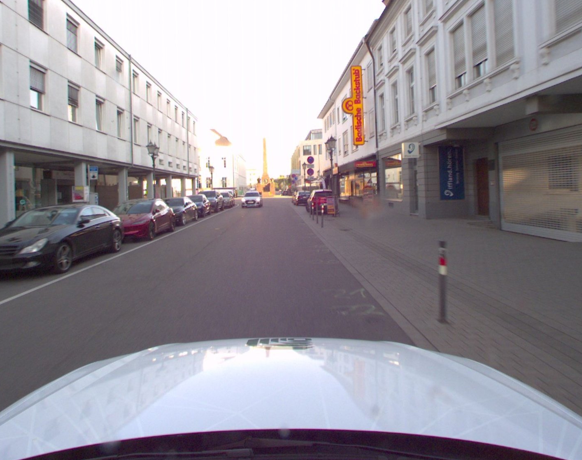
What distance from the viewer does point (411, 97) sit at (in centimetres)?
1978

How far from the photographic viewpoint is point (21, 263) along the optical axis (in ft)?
24.1

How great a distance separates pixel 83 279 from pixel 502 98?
1154 cm

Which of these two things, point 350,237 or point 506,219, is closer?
point 350,237

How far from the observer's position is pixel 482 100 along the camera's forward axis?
42.0ft

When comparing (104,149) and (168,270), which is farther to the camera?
(104,149)

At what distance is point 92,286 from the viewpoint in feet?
22.2

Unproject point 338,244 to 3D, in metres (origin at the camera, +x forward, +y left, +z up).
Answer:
(11.61, -1.32, -0.37)

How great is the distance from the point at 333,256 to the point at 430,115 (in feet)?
35.3

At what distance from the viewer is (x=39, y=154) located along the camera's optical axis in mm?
18156

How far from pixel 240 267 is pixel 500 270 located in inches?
188

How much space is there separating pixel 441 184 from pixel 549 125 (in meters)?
5.57

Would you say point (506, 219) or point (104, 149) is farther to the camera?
point (104, 149)

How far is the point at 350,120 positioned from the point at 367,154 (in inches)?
268

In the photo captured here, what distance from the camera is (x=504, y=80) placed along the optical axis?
37.7 ft

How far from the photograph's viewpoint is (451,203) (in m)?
18.4

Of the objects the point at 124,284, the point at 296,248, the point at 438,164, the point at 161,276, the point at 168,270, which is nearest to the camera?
the point at 124,284

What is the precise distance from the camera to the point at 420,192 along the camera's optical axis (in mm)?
18854

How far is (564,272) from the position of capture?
7018 millimetres

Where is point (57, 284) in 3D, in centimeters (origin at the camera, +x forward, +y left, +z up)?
(707, 417, -95)

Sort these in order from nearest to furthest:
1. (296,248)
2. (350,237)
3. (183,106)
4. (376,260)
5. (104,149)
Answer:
1. (376,260)
2. (296,248)
3. (350,237)
4. (104,149)
5. (183,106)

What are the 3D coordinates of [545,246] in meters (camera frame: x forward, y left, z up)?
(9.66, -5.89, -0.34)

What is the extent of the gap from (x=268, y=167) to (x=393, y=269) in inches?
2814
